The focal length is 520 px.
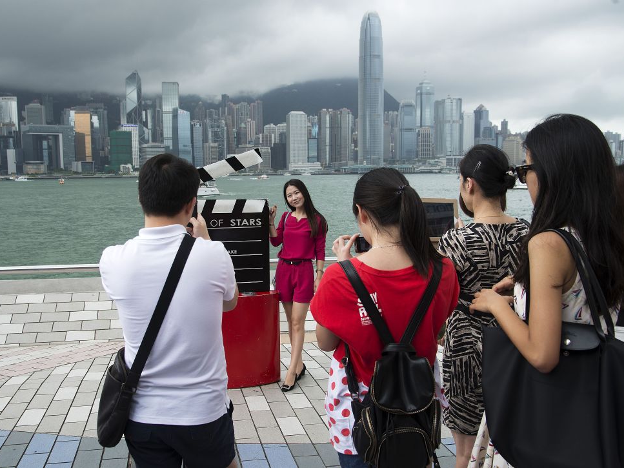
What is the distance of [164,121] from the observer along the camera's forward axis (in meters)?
66.1

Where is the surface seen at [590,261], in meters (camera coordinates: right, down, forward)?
(0.74, 0.07, 1.39)

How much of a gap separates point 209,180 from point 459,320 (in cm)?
233

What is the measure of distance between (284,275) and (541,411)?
310 centimetres

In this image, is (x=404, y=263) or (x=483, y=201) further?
(x=483, y=201)

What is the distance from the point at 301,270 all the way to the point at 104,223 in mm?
51240

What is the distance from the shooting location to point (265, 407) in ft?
12.6

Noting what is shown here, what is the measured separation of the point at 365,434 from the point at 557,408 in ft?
1.76

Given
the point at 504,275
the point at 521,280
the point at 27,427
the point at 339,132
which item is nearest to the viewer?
the point at 521,280

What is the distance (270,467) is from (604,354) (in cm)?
217

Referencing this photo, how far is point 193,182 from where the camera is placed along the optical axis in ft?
5.71

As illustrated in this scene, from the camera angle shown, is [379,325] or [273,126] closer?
[379,325]

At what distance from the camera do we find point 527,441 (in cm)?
139

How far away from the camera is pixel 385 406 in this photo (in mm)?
1535

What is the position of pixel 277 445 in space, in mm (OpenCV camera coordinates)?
(-215, 1303, 3242)

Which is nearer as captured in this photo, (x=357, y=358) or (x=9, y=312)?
(x=357, y=358)

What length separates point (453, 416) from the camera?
2.37m

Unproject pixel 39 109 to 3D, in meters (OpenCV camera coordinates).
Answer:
(-40.79, -18.61, 78.41)

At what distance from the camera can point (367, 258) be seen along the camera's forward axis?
162 centimetres

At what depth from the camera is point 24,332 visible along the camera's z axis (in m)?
5.64

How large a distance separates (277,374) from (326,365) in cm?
67

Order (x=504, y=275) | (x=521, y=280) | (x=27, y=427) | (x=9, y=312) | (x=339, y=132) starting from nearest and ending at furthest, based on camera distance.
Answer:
(x=521, y=280) → (x=504, y=275) → (x=27, y=427) → (x=9, y=312) → (x=339, y=132)

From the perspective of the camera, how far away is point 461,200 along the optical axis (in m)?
2.48
